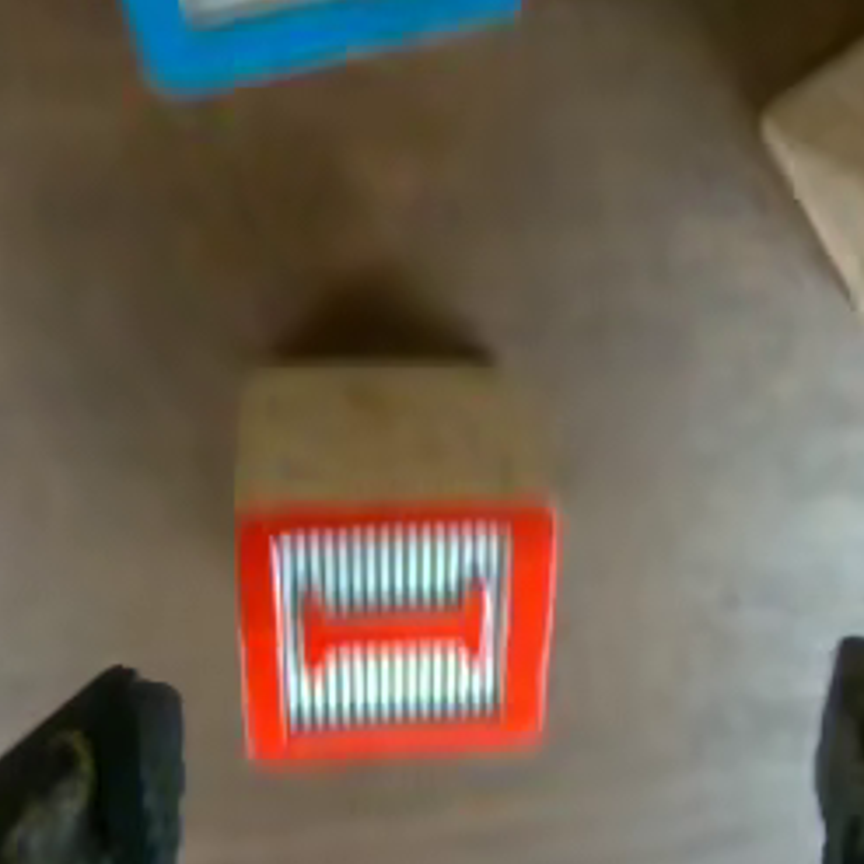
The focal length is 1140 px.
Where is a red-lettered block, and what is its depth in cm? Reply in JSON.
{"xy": [400, 522], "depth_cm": 10.5}
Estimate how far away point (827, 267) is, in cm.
13.4
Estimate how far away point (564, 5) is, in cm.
11.9
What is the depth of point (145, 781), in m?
0.087
